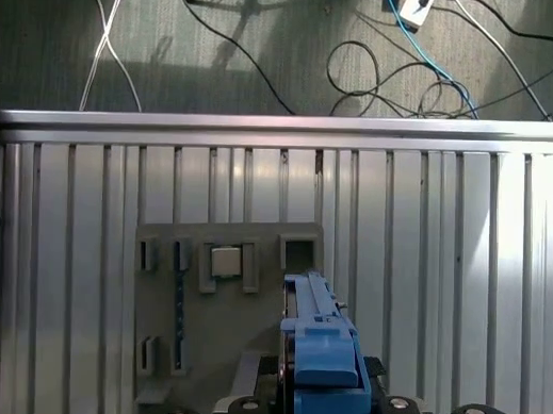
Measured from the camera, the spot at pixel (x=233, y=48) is 1339 millimeters away.
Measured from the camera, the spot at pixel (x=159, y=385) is 459 millimeters away.
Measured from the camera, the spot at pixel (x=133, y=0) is 1346 millimeters away.
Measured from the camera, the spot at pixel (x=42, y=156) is 485 millimeters away.
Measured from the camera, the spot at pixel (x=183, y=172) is 482 millimeters away.
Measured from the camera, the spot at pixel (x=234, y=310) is 466 millimeters away.
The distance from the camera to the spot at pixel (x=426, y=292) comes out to 472 millimeters.
